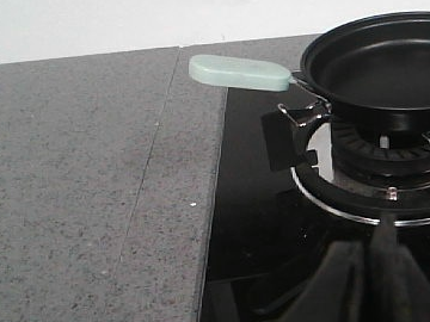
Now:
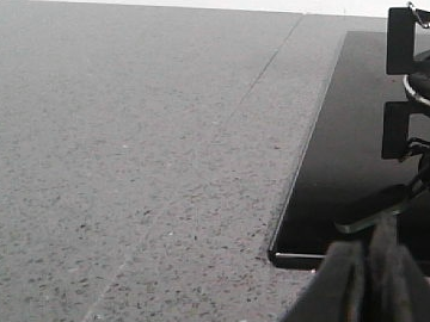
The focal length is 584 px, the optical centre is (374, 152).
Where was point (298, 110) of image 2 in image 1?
[188, 230]
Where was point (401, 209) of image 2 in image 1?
out of view
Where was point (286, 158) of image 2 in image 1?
[182, 318]
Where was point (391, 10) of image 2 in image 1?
[262, 119]
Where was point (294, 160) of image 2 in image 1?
[191, 319]
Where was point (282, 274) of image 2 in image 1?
out of view
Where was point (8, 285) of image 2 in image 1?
out of view
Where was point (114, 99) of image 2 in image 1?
out of view
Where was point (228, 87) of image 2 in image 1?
[112, 205]
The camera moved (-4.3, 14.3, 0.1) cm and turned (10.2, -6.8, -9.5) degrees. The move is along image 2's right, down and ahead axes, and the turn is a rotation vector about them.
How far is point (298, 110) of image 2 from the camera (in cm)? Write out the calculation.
Match in image 1: (188, 230)
Lens distortion: small
Without the rotation = (188, 230) rotated by (-10.2, 6.8, 9.5) degrees = (238, 308)
Parallax in y = 308 - 110 = 198 px
Pixels from centre = 308 - 152 = 156 px
Depth = (focal length * move down - pixels from centre * move ahead) / parallax = (584 * 14.3 - 156 * 0.1) / 198 = (8351.2 - 15.6) / 198 = 8335.6 / 198 = 42.1 cm
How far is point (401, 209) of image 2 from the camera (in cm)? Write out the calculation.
Match in image 1: out of view, so can't triangulate
Depth by eye ~ 29.1 cm
